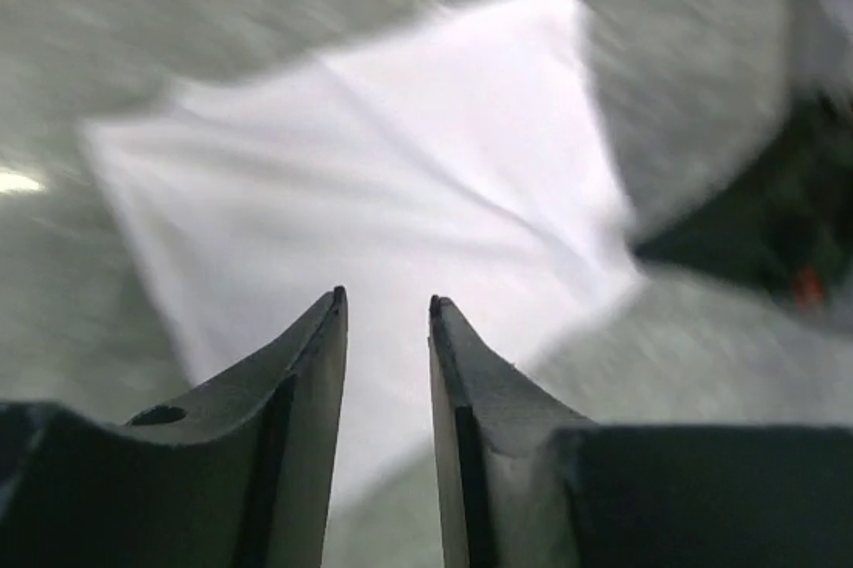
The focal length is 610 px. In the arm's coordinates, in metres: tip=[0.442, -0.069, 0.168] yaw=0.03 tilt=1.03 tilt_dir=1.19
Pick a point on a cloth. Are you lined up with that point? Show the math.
Cloth: pixel (411, 163)
Going straight down, the gripper lands at: (218, 278)
Offset right in the image ~ 0.103 m
Offset up in the image ~ 0.061 m
Image right, in the arm's axes = (cos(yaw), sin(yaw)) = (cos(0.03), sin(0.03)) = (1.000, 0.030)
Image up, in the arm's axes = (-sin(yaw), cos(yaw)) = (-0.030, 1.000)
Move = offset right * image right + offset up * image up = 0.103 * (1.000, 0.030) + 0.061 * (-0.030, 1.000) = (0.101, 0.064) m
Target = tip + move = (0.442, -0.069) + (0.101, 0.064) = (0.543, -0.005) m
Distance to move = sqrt(0.101**2 + 0.064**2) = 0.120 m
Lined up (within 0.02 m)? 0.120 >= 0.02, so no
